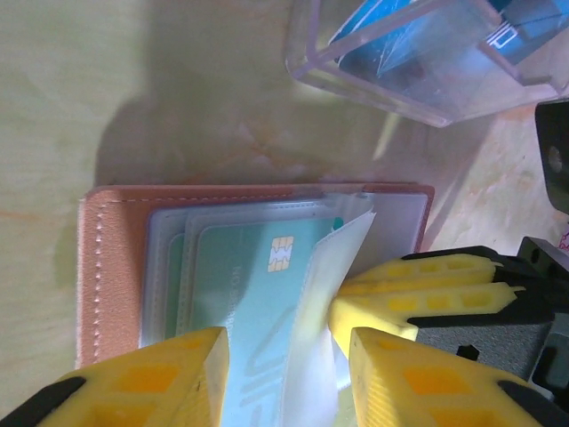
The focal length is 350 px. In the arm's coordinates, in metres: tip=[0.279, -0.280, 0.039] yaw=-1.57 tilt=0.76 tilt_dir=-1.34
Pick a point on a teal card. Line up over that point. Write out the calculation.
Teal card: pixel (252, 266)
Where the gripper would land: (256, 299)
Offset right in the picture ≈ -0.001 m
Offset up in the picture ≈ 0.012 m
Picture right, in the arm's axes = (cos(yaw), sin(yaw)) = (cos(-1.57), sin(-1.57)) = (0.001, -1.000)
Picture up, in the arm's axes = (-sin(yaw), cos(yaw)) = (1.000, 0.001)
Move = offset right × picture right + offset up × picture up = -0.001 × (0.001, -1.000) + 0.012 × (1.000, 0.001) = (0.012, 0.001) m
Target = tip + move = (0.279, -0.280) + (0.012, 0.001) = (0.291, -0.279) m
Length of the move = √(0.012² + 0.001²) = 0.012 m
Lined up already (within 0.02 m)? 0.012 < 0.02, so yes
